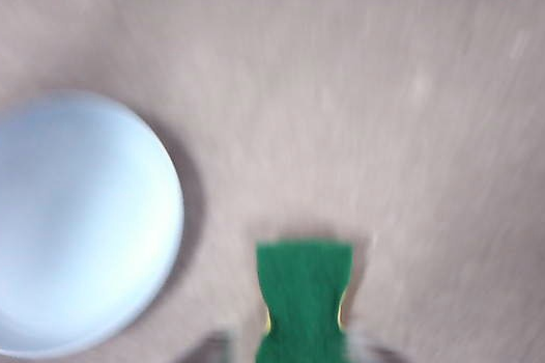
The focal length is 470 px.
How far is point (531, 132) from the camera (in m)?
0.365
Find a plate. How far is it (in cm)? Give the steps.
Position in the image: (57, 221)
Opposite edges: (68, 94), (68, 354)
Span in pixels = 354 − 94 = 260 px
Physical span ≈ 20.8 cm
Depth = focal length × physical span ÷ span in pixels = 470 × 20.8 ÷ 260 = 37.6 cm
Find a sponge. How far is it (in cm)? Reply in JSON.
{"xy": [303, 314], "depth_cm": 30.9}
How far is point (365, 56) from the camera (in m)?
0.397
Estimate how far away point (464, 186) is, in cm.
35.9
